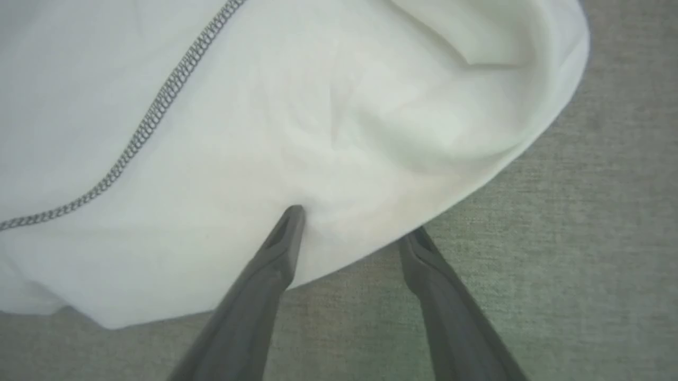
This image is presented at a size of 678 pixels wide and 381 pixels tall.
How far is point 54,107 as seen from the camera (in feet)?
0.414

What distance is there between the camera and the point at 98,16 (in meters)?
0.123

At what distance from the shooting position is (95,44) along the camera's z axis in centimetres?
12.3

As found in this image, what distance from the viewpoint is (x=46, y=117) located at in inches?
4.98

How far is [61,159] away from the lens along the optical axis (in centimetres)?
12.5

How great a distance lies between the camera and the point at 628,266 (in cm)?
8.1

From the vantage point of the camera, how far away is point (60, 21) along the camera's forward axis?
0.414ft
